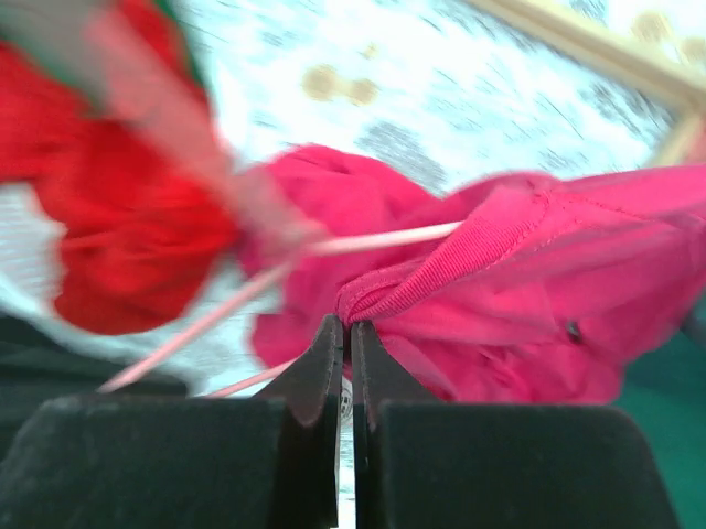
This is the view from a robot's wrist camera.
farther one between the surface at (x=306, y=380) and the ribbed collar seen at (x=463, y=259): the ribbed collar seen at (x=463, y=259)
